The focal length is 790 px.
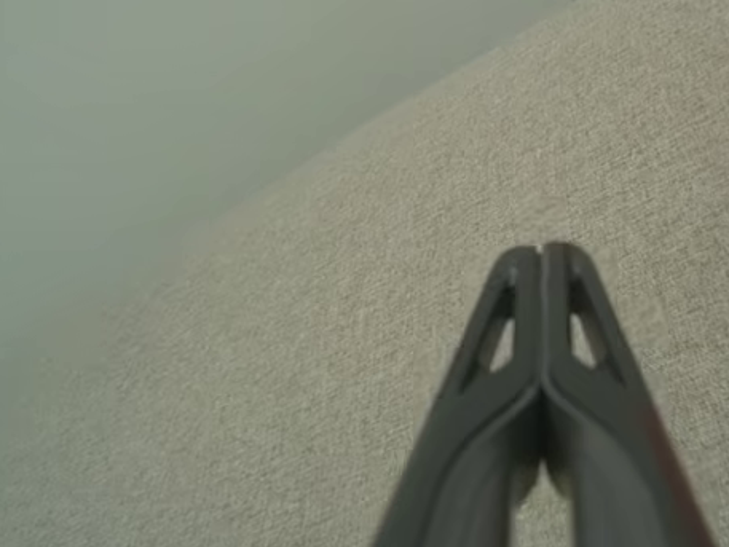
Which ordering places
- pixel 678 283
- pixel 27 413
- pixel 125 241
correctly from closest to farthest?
pixel 678 283 < pixel 27 413 < pixel 125 241

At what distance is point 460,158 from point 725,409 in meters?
0.180

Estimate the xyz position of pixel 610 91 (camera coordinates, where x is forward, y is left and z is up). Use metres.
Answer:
(0.287, -0.094, 0.070)

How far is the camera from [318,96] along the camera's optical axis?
61.0 cm

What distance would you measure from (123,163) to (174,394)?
0.369 metres

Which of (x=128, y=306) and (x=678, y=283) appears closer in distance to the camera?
(x=678, y=283)

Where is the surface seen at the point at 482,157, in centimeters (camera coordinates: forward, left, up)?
(31.9, -4.9, 4.8)

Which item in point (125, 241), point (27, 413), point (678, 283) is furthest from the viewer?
point (125, 241)

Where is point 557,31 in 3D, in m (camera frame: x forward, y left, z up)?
(0.362, -0.093, 0.117)

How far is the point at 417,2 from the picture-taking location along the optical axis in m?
0.541

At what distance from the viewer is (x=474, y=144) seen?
333 millimetres

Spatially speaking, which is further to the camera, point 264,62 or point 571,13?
point 264,62

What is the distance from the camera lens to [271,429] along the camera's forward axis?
0.984 feet

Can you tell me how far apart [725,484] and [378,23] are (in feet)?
1.498

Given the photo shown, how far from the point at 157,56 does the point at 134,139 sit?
0.086 meters

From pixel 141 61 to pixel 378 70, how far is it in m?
0.178

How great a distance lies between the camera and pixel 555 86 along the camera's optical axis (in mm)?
318

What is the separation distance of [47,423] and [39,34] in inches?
11.99

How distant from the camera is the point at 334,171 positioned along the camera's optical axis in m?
0.416

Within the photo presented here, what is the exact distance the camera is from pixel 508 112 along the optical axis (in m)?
0.334

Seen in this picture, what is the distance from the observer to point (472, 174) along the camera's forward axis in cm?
31.6

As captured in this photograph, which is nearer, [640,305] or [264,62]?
[640,305]

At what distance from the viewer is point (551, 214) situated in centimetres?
26.3
